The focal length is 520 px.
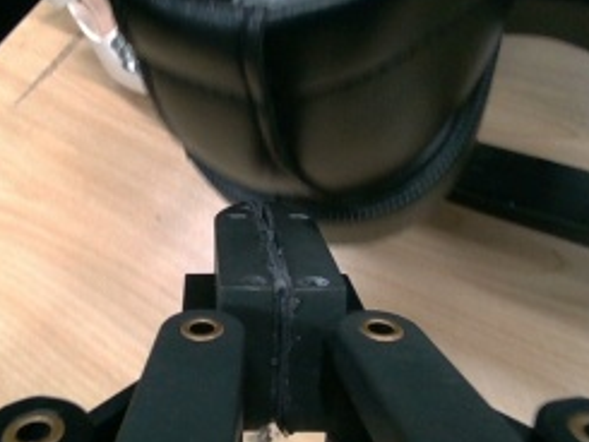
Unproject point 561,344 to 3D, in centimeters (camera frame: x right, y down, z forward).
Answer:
(10.0, 4.7, 21.5)

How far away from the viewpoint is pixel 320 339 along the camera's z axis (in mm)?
83

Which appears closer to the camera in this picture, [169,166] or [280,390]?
[280,390]

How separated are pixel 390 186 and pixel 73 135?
0.256 meters

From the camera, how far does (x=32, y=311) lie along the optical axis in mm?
269

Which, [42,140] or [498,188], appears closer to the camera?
[498,188]

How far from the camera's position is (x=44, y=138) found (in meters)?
0.332

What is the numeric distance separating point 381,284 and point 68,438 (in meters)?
0.196

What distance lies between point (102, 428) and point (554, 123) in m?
0.257

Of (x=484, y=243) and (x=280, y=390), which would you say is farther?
(x=484, y=243)

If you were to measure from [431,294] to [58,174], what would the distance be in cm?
23.0

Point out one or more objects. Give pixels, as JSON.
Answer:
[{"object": "black shoe", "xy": [311, 85]}]

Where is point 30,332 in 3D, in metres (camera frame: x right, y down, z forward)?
(-0.141, 0.060, 0.263)

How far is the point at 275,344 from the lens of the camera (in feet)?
0.270

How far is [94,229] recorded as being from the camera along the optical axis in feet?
0.940

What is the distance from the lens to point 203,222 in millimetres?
274

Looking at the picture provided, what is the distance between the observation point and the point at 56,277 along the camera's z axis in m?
0.277

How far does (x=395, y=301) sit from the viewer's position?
23.5cm
